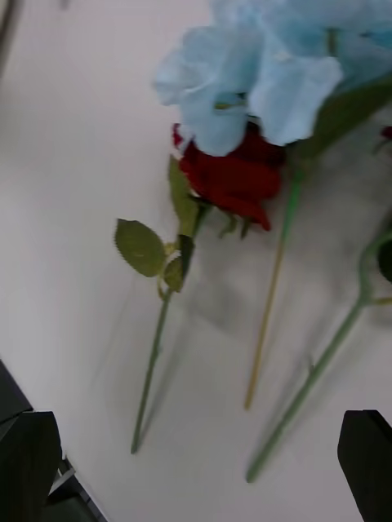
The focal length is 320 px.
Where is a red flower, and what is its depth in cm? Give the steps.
Pixel: (240, 182)
Edge pixels: (219, 206), (257, 127)
Span in the image = sqrt((257 - 219)**2 + (206 - 127)**2) = 88 px
Real span ~ 5.7 cm
Depth = focal length * real span / span in the image = 320 * 5.7 / 88 = 20.7 cm
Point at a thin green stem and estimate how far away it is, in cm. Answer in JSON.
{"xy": [163, 311], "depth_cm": 29.5}
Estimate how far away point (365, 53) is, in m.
0.132
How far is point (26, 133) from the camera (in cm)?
48.3
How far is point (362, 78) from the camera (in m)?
0.139
